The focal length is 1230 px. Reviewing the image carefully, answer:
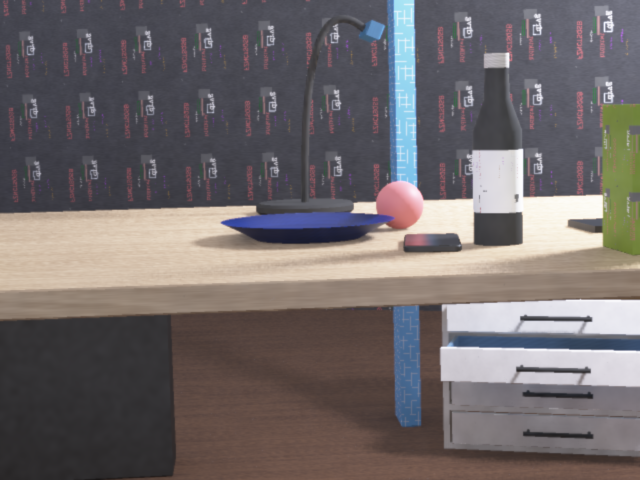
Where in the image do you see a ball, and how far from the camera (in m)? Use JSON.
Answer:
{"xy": [400, 204], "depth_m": 1.686}

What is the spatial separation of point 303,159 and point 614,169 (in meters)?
0.73

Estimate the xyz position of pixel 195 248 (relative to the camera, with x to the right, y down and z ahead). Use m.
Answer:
(-0.156, 0.011, 1.541)

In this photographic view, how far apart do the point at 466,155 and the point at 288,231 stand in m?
3.39

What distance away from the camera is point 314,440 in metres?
3.04

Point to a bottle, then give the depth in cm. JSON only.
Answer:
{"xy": [497, 161], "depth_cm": 147.0}

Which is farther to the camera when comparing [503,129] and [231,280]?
[503,129]

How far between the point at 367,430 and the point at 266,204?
1.26 meters

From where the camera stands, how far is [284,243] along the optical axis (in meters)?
1.57

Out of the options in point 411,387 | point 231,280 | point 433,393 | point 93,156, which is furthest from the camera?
point 93,156

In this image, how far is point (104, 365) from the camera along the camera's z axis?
2727 mm

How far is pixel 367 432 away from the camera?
10.181 ft

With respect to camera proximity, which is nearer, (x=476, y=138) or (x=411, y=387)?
(x=476, y=138)

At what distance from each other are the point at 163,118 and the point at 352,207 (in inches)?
127.14

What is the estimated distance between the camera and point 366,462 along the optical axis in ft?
9.31

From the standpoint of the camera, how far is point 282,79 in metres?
5.00

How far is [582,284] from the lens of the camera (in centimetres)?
124.4

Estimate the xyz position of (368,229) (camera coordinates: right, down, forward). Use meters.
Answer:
(0.062, -0.013, 1.572)

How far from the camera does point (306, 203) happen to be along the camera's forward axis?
2008 millimetres
